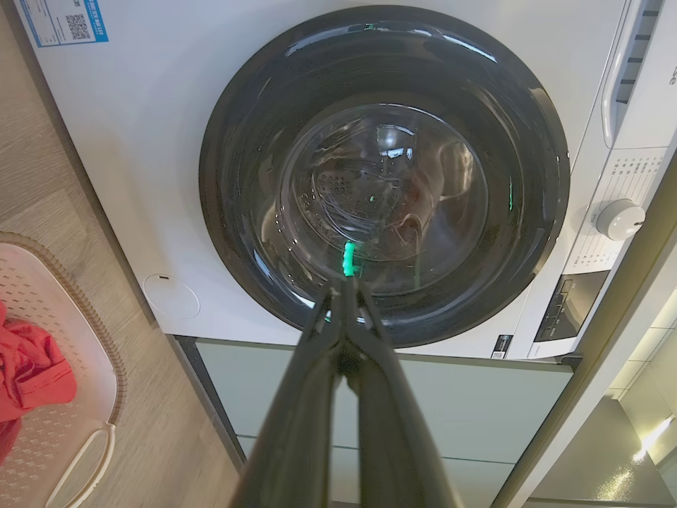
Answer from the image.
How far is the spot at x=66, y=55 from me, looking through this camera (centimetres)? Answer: Roughly 43.2 centimetres.
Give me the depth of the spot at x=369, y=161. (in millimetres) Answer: It's roughly 472 millimetres from the lens.
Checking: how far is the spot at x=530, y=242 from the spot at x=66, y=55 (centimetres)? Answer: About 65.5 centimetres.
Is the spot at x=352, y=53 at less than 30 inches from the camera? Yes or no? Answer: Yes.
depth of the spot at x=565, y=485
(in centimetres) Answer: About 138.8 centimetres from the camera.
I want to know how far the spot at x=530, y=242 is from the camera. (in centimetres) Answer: The spot at x=530, y=242 sits about 45.2 centimetres away.
